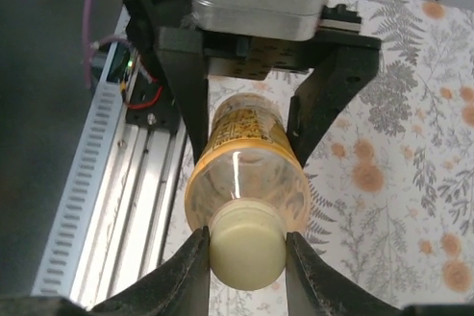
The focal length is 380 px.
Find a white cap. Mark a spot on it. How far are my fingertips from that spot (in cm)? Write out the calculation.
Where the fingertips would meet: pixel (250, 239), depth ~ 14.9 cm
White cap: pixel (247, 228), depth ~ 13.7 cm
Forward = object depth - fingertip depth = 13.7 - 14.9 = -1.2 cm
Right of the fingertips ~ -0.1 cm
Down from the fingertips ~ -0.6 cm
Total distance = sqrt(forward**2 + right**2 + down**2) = sqrt((-1.2)**2 + (-0.1)**2 + (-0.6)**2) = 1.3 cm
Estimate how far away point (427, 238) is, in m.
0.508
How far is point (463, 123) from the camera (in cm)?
58.5
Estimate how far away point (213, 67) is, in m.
0.243
